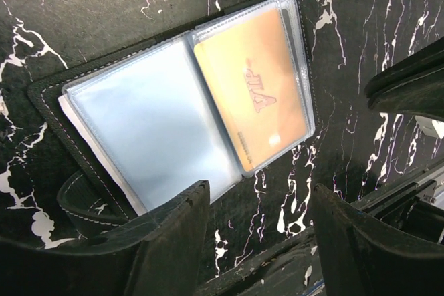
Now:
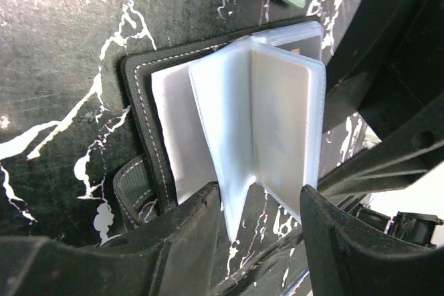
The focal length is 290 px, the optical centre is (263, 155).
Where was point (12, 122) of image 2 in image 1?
out of view
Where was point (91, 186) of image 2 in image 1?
[20, 197]
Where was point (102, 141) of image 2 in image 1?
[22, 157]
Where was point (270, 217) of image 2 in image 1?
[270, 216]
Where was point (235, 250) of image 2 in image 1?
[223, 249]
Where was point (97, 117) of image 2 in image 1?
[9, 136]
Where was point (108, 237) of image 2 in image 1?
[53, 241]
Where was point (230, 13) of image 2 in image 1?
[159, 11]
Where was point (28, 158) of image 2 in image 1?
out of view
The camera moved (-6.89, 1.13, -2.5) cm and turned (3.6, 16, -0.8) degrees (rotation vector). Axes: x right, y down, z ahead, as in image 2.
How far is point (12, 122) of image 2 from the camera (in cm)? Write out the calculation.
Same point in image 1: out of view, so can't triangulate
Estimated depth ≈ 8.8 cm
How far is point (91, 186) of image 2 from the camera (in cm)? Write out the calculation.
Same point in image 1: (20, 197)
Lens distortion: small
Without the rotation = (20, 197) rotated by (-3.6, -16, 0.8) degrees = (-173, 230)
Shift in x = -173 - 91 = -264 px
Pixels from centre = -173 - 263 = -436 px
Depth = (focal length · move right - pixels from centre · move ahead) / shift = (290 · (-6.89) - (-436) · (-2.5)) / (-264) = (-1998.1 - 1090) / (-264) = -3088.1 / (-264) = 11.7 cm
